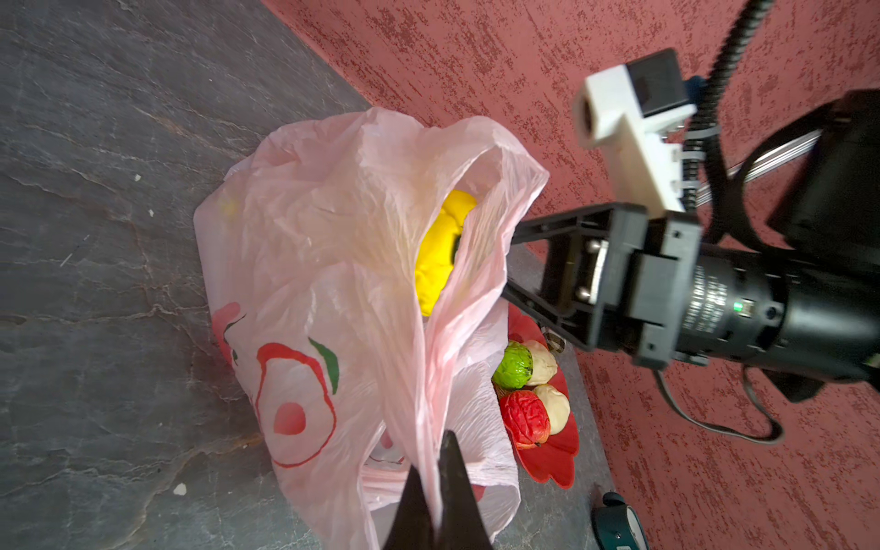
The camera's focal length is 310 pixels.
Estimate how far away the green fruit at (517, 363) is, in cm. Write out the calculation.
True size ≈ 6.3 cm
Edges: (506, 388), (526, 347)
Size in pixels = √((526 - 506)² + (388 - 347)²) = 46 px
Distance from the camera = focal length · true size / size in pixels = 310 · 6.3 / 46 = 42.5 cm
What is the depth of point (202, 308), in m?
0.234
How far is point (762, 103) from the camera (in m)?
0.632
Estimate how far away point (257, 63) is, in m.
0.392
